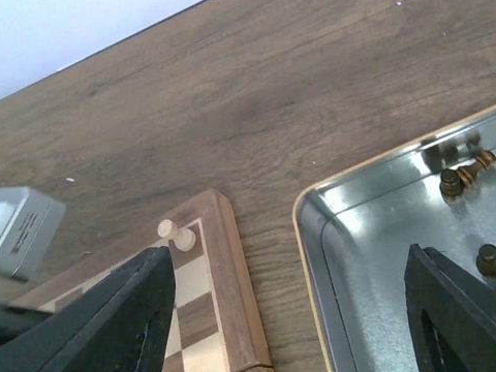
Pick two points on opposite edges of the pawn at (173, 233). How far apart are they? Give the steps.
Real size ≈ 3.3 cm
Opposite edges: (158, 226), (194, 244)
Size in pixels = √((194 - 158)² + (244 - 226)²) = 40 px
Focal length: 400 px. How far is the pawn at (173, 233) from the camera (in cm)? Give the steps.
Distance = focal length × real size / size in pixels = 400 × 3.3 / 40 = 33.0 cm
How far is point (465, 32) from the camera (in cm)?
35.2
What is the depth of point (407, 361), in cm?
23.8
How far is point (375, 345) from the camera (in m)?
0.250
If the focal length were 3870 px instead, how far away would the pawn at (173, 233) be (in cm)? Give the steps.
Distance = focal length × real size / size in pixels = 3870 × 3.3 / 40 = 319.3 cm
